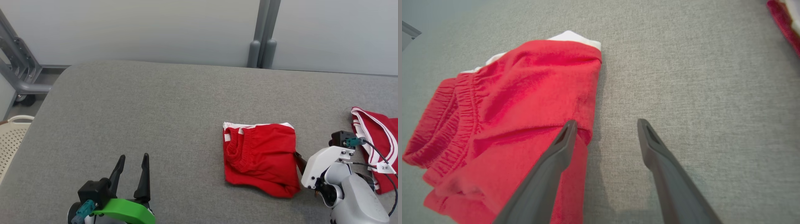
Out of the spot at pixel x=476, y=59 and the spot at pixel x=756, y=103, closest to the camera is the spot at pixel x=756, y=103.
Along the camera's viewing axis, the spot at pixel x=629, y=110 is 0.123 m out.
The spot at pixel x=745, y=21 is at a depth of 0.121 m.
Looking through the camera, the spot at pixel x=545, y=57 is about 0.117 m away.
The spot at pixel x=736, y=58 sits 0.114 m from the camera.
